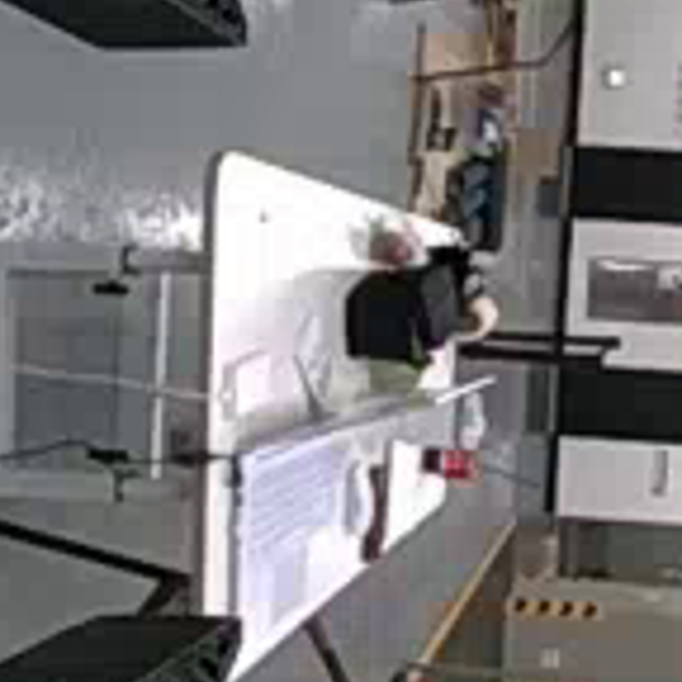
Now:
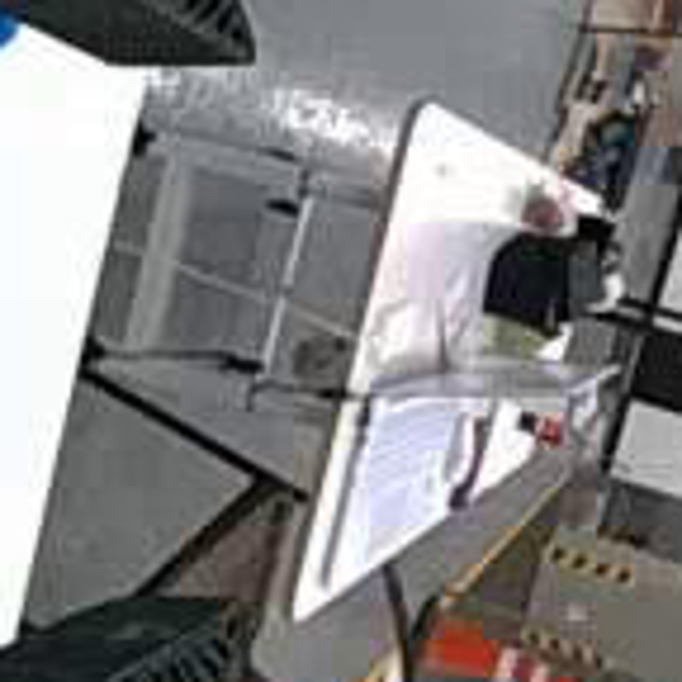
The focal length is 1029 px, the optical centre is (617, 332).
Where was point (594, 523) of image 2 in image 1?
[551, 566]
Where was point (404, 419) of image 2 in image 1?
[283, 472]
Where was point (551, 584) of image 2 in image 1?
[520, 636]
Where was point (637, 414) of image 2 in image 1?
[568, 449]
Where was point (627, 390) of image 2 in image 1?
[553, 427]
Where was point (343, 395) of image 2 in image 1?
[205, 457]
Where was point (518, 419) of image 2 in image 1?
[420, 460]
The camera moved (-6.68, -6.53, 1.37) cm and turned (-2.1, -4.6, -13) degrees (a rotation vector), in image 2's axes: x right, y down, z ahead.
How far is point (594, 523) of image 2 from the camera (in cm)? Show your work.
Same point in image 1: (551, 566)
Lens distortion: small
Without the rotation = (551, 566) rotated by (2.1, 4.6, 13) degrees = (587, 515)
Shift in y = 515 - 523 = -8 px, too small to triangulate
Depth ≈ 978.4 cm
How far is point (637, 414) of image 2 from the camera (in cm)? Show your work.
Same point in image 1: (568, 449)
Lens distortion: small
Without the rotation = (568, 449) rotated by (2.1, 4.6, 13) degrees = (629, 406)
Shift in x = 629 - 637 = -8 px, too small to triangulate
Depth ≈ 995.1 cm
